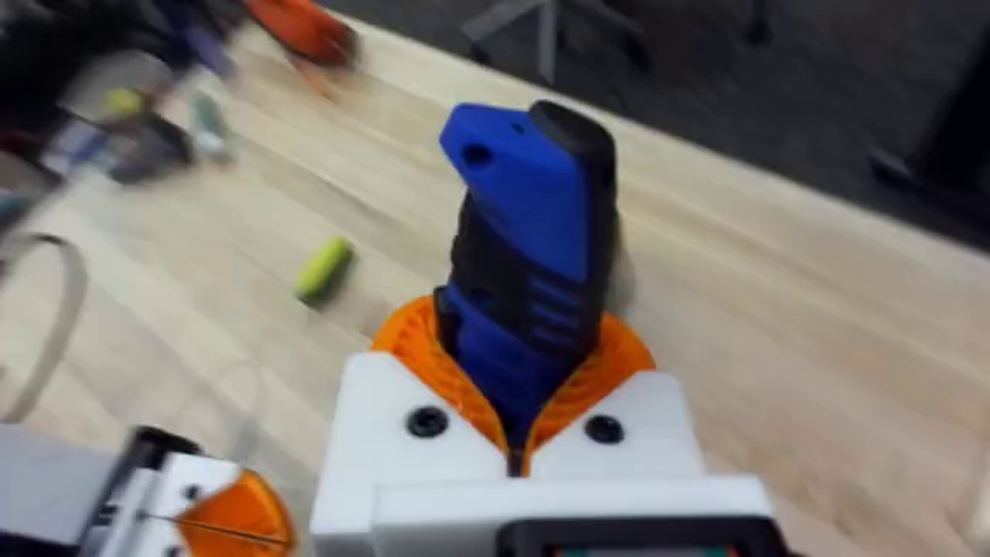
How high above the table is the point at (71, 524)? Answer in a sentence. It's 20.7 cm up.
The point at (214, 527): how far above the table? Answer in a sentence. Its height is 17.5 cm.
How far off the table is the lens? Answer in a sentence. It's 54.3 cm up.
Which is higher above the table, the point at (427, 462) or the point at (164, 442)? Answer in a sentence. It's the point at (427, 462).
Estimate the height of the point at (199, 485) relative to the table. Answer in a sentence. Its height is 18.1 cm.
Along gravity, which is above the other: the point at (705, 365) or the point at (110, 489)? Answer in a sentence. The point at (110, 489) is higher.
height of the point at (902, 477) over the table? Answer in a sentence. It's 0.0 cm up.
